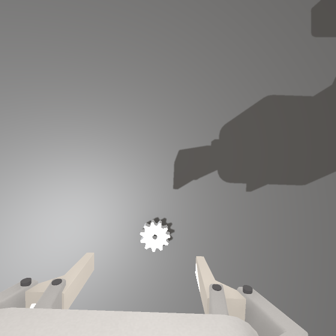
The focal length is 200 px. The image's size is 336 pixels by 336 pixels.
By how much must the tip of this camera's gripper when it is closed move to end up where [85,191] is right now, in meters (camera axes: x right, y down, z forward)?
(-0.081, -0.036, 0.103)

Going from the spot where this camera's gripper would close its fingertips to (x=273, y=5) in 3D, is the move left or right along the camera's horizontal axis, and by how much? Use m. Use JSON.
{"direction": "right", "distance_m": 0.132}

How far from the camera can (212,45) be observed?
228 mm

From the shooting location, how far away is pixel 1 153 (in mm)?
236

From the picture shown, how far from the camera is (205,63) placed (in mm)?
229

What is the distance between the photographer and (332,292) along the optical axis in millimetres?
245

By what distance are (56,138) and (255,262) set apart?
276mm

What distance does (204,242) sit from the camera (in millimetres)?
242

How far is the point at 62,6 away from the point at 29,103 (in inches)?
4.49

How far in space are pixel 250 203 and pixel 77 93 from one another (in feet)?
0.774

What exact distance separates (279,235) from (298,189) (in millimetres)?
59

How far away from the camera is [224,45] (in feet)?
0.748

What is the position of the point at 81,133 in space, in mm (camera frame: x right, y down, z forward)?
(-100, -39, 234)

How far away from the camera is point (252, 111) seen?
232mm

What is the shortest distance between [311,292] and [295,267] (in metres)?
0.037

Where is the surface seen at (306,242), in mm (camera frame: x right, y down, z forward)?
(164, 88, 241)

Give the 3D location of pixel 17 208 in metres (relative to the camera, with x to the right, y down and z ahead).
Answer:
(-0.177, 0.047, 0.240)

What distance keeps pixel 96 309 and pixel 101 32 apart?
0.325 meters

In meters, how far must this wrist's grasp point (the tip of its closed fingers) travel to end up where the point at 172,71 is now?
0.198

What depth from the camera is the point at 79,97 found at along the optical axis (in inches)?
9.13

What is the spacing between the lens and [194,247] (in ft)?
0.795
